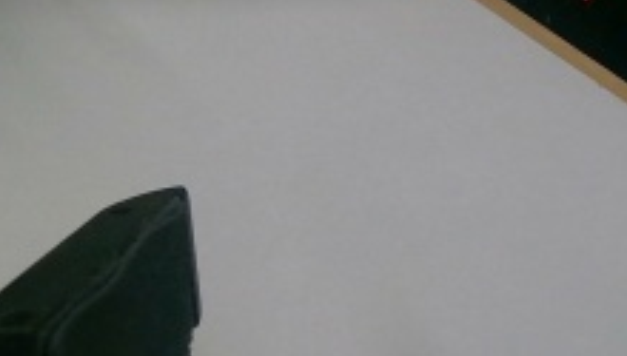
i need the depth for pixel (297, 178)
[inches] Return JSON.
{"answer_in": 10}

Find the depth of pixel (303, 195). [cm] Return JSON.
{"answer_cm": 26}

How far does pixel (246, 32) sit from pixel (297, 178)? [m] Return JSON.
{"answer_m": 0.12}

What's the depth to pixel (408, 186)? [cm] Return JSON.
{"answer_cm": 28}

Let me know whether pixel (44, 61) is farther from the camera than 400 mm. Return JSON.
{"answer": false}

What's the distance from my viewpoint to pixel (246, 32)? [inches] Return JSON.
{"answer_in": 14}

